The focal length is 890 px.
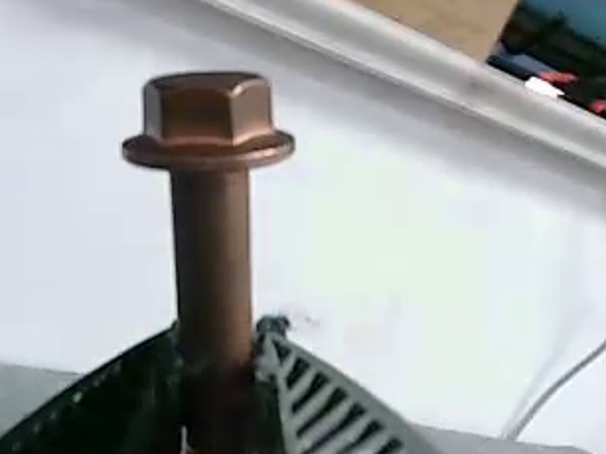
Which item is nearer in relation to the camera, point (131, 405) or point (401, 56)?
point (131, 405)

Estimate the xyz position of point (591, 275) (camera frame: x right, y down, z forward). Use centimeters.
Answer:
(22.3, 3.8, 71.8)

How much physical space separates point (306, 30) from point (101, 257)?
0.18 metres

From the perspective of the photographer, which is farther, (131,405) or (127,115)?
(127,115)

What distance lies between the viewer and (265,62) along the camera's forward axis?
0.52 m

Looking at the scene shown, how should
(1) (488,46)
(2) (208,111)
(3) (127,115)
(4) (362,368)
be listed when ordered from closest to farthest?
1. (2) (208,111)
2. (3) (127,115)
3. (1) (488,46)
4. (4) (362,368)

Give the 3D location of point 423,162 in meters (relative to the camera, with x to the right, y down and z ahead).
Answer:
(0.080, -0.043, 0.603)

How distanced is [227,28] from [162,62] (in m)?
0.04

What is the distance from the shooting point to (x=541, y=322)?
2.345 feet

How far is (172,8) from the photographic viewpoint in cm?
48.2

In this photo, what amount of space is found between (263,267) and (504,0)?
8.67 inches

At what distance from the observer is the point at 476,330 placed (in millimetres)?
686

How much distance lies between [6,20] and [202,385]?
14.55 inches

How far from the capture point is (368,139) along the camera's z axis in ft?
1.89

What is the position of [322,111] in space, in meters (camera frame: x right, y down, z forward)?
(0.012, -0.071, 0.552)

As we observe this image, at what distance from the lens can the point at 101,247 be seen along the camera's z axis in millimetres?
517

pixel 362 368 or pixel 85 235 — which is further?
pixel 362 368

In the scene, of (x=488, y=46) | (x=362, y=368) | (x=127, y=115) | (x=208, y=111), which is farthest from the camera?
(x=362, y=368)

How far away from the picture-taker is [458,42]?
550 millimetres

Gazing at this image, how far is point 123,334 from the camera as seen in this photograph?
0.55m

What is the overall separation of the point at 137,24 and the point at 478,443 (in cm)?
44.2

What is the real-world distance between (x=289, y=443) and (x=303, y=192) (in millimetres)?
467

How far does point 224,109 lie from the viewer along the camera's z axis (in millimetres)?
114
